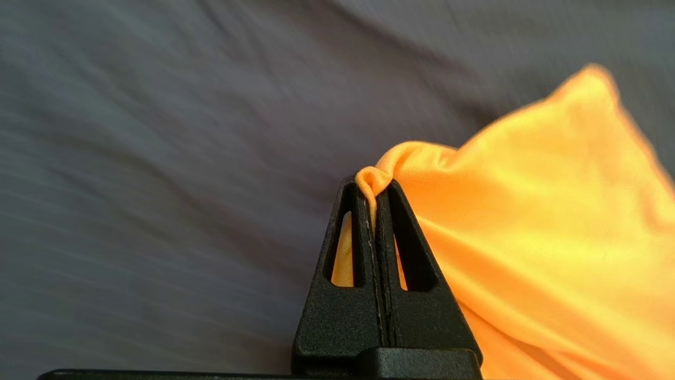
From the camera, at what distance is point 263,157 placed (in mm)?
133

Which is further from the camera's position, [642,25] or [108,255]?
[642,25]

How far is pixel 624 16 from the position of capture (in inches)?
7.07

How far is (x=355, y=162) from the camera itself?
141 mm

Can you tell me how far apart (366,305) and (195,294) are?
0.072 metres

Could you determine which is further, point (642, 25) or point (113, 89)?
point (642, 25)

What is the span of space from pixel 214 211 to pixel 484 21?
14.9 centimetres

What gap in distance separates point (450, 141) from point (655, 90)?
12.7cm

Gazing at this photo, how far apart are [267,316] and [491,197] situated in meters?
0.101

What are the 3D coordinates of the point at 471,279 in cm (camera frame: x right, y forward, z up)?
(5.3, 13.4, -3.3)

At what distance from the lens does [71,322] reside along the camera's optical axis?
11.5 centimetres

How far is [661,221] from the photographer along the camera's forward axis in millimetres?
155

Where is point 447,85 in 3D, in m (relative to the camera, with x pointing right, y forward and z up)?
(0.050, 0.153, 0.050)

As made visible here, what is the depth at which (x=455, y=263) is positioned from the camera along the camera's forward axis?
0.443ft

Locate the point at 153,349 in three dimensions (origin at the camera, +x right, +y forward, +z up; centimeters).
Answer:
(-6.4, 11.8, -5.3)

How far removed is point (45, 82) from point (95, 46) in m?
0.021

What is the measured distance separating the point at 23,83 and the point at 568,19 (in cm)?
23.8

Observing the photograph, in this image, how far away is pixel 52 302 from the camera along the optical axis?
0.114 meters

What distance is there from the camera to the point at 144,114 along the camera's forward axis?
126 mm

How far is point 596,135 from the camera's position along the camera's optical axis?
0.156m
